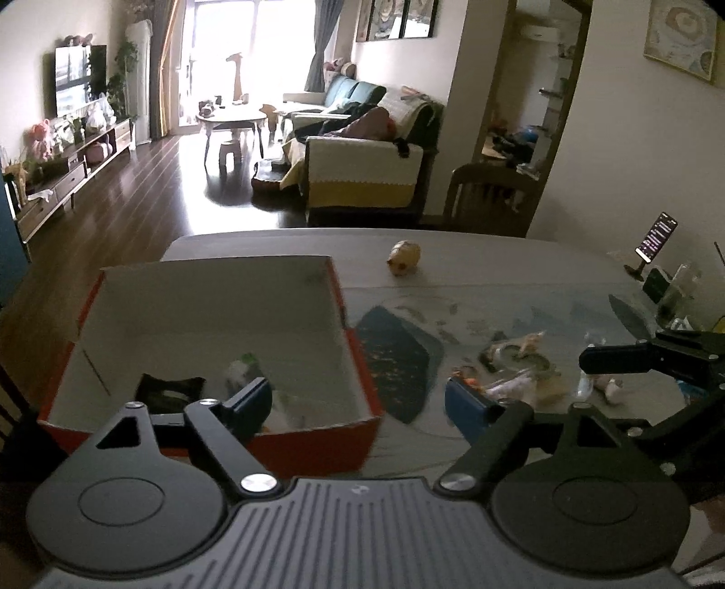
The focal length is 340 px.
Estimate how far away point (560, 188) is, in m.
1.161
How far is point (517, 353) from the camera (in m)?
0.408
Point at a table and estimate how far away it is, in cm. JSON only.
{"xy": [499, 272], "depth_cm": 63.4}
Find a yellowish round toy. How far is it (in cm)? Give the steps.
Location: (403, 257)
Edges: (397, 276), (410, 241)
Apparent span = √((410 − 397)² + (276 − 241)²) = 37 px
True span ≈ 6.4 cm
Depth = focal length × true span / apparent span = 340 × 6.4 / 37 = 58.8 cm
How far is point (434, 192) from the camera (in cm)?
225.4
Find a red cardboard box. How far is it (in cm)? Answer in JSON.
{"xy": [218, 345], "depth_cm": 40.0}
